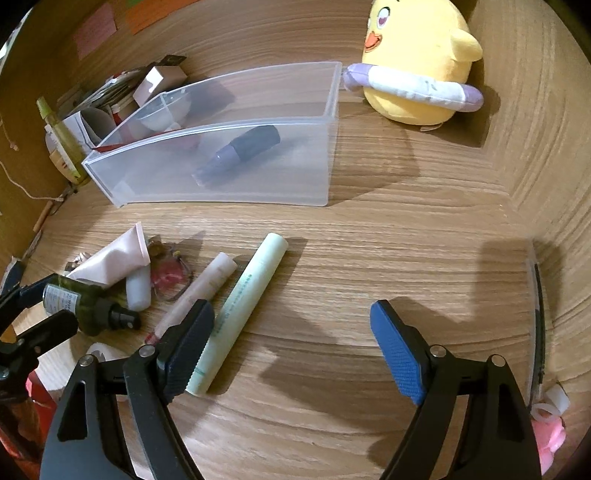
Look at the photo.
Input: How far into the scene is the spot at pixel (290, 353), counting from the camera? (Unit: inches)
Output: 4.5 inches
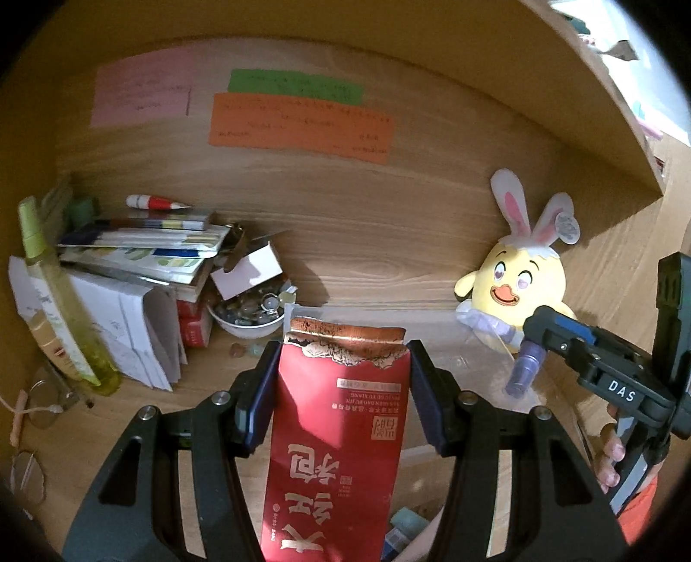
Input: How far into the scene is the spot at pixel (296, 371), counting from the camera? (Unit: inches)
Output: 3.9 inches
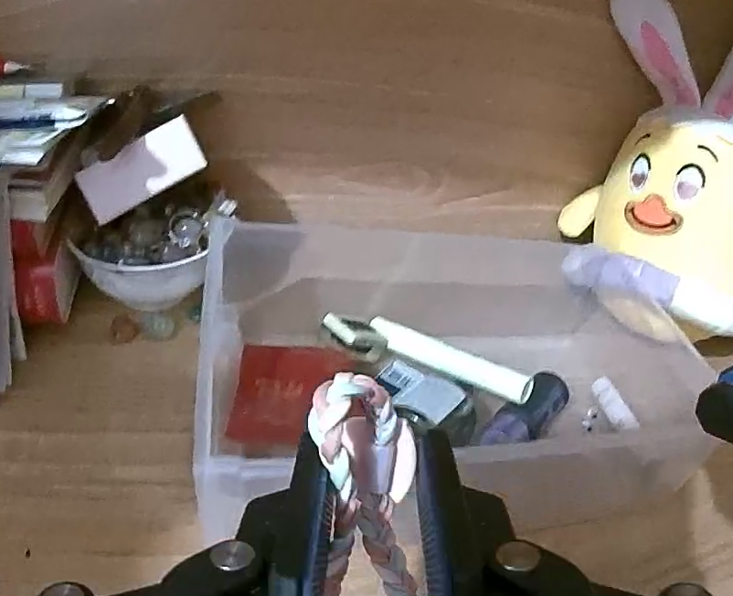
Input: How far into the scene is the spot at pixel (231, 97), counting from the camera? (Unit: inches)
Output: 13.9 inches
